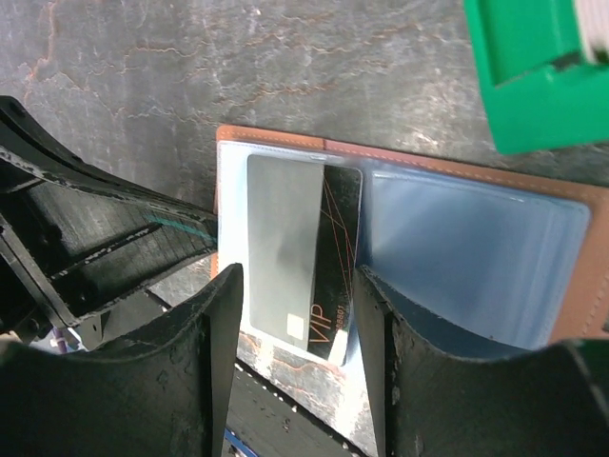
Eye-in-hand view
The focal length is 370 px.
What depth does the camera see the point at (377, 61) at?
The z-distance from the camera to the point at (377, 61) is 130 mm.
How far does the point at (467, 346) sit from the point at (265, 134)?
The distance separating the point at (265, 134) and the point at (467, 346) is roughly 125 mm.
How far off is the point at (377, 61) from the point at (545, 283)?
The point at (545, 283) and the point at (377, 61) sit about 92 mm from each other.
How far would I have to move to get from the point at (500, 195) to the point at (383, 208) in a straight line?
As the crow flies, the point at (500, 195) to the point at (383, 208) is 41 mm.
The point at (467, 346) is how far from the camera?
From the lens, the point at (467, 346) is about 72 mm away.
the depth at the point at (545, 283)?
The z-distance from the camera to the point at (545, 283) is 116 mm.
